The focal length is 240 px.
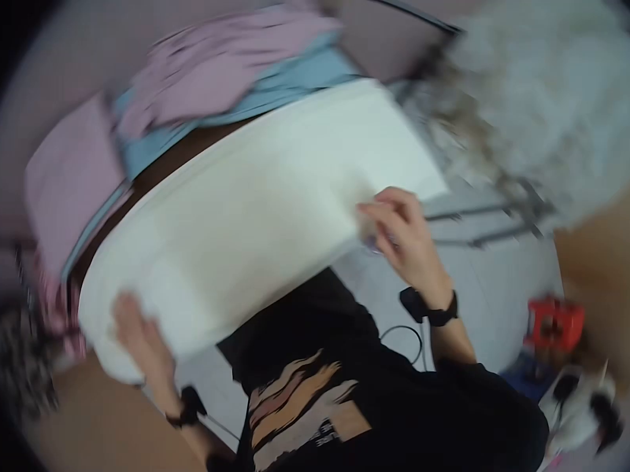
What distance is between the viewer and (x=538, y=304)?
1243mm

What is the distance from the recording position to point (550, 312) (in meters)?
1.231

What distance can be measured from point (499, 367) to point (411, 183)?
6.328ft

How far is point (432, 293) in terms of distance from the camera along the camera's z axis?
0.298m

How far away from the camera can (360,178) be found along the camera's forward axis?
1.259 ft

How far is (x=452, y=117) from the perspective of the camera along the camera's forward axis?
3.302ft

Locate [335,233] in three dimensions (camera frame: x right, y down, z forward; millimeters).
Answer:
(34, -4, 397)

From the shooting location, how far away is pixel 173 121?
32.7 centimetres

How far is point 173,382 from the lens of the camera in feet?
1.005

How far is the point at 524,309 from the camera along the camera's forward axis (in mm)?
1259

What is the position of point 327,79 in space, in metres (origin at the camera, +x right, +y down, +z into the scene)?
(0.014, -0.278, 0.364)

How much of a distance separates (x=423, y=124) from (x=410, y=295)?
1.143 metres

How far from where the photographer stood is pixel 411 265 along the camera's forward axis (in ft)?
0.940

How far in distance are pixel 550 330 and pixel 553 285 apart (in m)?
0.429

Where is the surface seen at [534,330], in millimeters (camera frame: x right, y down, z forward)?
(1802, 777, 1260)
